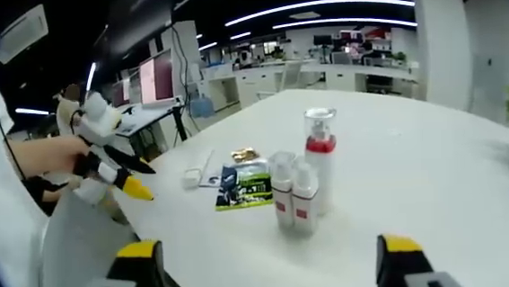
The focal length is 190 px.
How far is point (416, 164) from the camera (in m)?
0.350
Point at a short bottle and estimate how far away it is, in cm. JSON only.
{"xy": [305, 183], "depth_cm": 21.7}
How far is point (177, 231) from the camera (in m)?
0.292
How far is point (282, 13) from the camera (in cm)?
448.8
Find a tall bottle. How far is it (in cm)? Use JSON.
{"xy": [321, 141], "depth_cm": 23.3}
